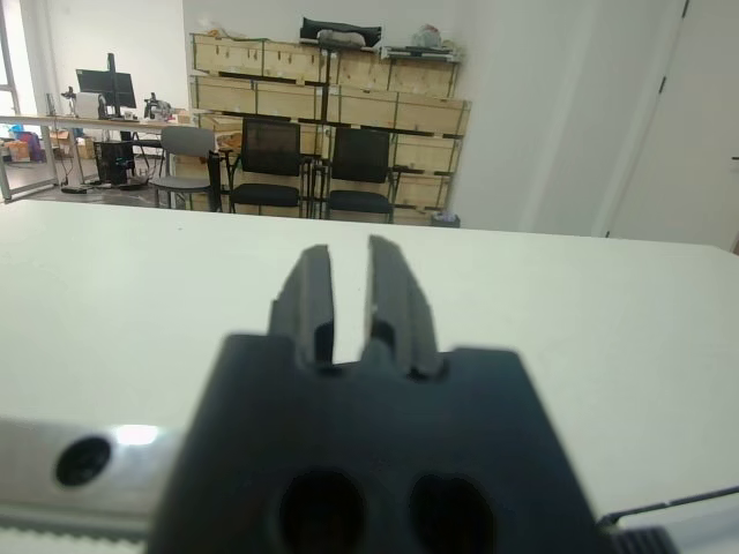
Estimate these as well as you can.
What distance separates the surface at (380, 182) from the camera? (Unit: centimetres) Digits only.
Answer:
245.8
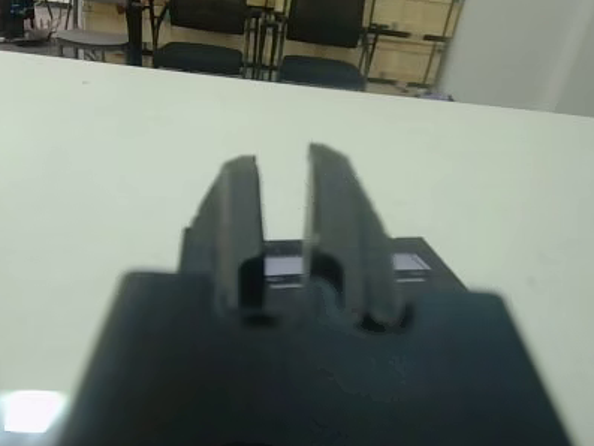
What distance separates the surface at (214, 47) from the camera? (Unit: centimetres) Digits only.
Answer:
230.9
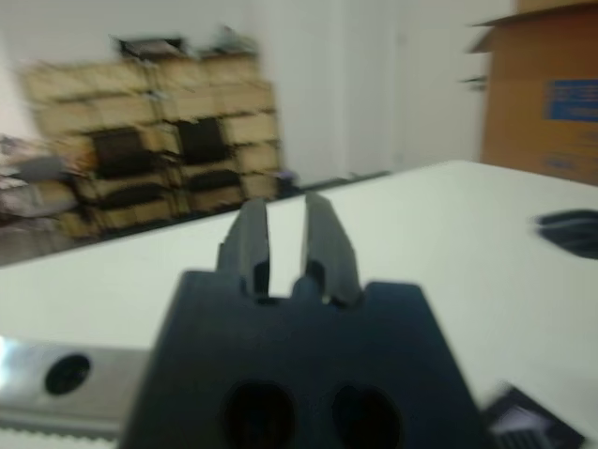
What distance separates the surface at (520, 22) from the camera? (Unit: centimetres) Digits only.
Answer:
136.5
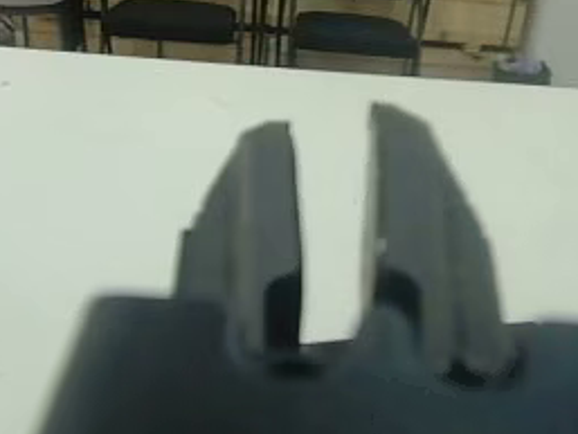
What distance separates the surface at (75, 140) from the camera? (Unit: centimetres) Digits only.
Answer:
43.7
